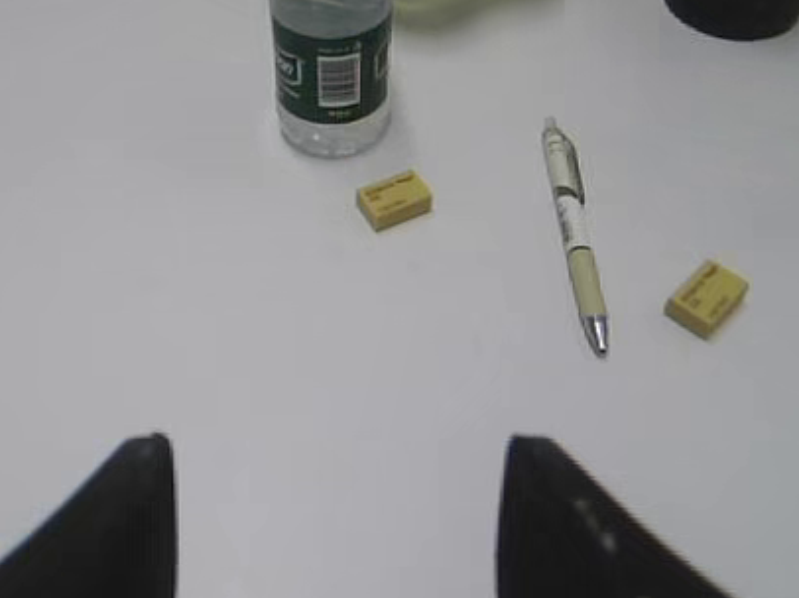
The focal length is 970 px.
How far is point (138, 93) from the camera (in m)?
0.542
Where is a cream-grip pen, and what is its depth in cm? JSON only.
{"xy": [559, 152], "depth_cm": 48.7}
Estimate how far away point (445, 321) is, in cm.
42.9
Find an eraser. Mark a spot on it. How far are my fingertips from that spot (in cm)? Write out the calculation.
Where the fingertips would meet: pixel (331, 500), depth ~ 12.0 cm
Eraser: pixel (703, 301), depth ~ 41.9 cm
Ahead = object depth - fingertip depth = 41.9 - 12.0 = 29.9 cm
Right of the fingertips ~ 16.6 cm
Down from the fingertips ~ -0.7 cm
Total distance = sqrt(ahead**2 + right**2 + down**2) = sqrt(29.9**2 + 16.6**2 + (-0.7)**2) = 34.2 cm
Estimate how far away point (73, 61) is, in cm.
56.3
